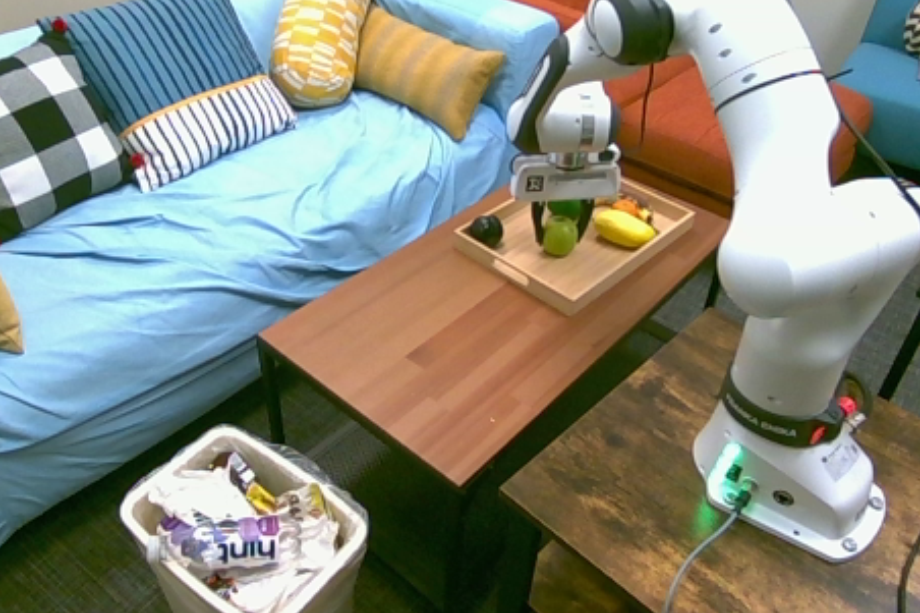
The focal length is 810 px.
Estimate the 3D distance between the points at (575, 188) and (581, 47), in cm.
38.5
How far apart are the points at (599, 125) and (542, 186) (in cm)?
20.1
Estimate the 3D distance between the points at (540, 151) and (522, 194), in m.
0.168
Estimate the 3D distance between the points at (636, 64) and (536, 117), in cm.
18.9
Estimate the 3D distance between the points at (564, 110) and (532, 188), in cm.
20.7
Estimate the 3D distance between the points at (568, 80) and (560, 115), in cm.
12.3
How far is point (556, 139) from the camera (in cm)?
128.8
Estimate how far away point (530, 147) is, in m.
1.293
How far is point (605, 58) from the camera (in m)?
1.108
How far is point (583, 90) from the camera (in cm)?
131.9
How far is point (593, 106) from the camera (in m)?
1.290
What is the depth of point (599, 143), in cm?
130.4
